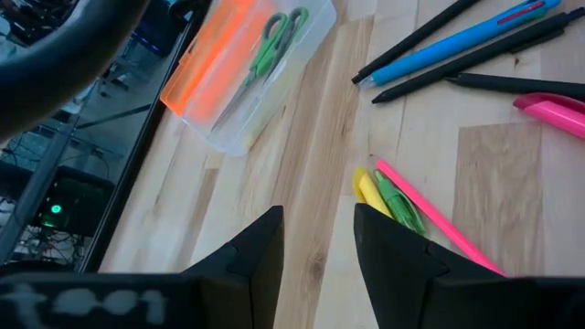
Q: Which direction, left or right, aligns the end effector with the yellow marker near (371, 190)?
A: right
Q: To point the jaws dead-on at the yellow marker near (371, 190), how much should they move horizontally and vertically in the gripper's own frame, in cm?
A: right by 4.8 / down by 3.8
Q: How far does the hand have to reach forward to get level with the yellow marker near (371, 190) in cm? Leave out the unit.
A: 11.0
